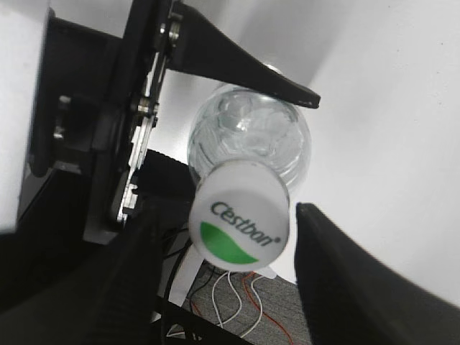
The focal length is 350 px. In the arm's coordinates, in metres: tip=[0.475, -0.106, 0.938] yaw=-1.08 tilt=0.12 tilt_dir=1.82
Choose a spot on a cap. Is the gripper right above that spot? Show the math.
Cap: at (241, 225)
Where the gripper would land: (228, 233)
Offset right in the picture ≈ 0.006 m
Offset up in the picture ≈ 0.014 m
Picture right, in the arm's axes = (cos(yaw), sin(yaw)) = (cos(-1.08), sin(-1.08)) = (0.471, -0.882)
Picture up, in the arm's axes = (-sin(yaw), cos(yaw)) = (0.882, 0.471)
Move = offset right × picture right + offset up × picture up = 0.006 × (0.471, -0.882) + 0.014 × (0.882, 0.471) = (0.015, 0.001) m
New position = tip + move = (0.475, -0.106) + (0.015, 0.001) = (0.490, -0.105) m
Length of the move = √(0.015² + 0.001²) = 0.015 m
Lined up (within 0.02 m)? 0.015 < 0.02, so yes
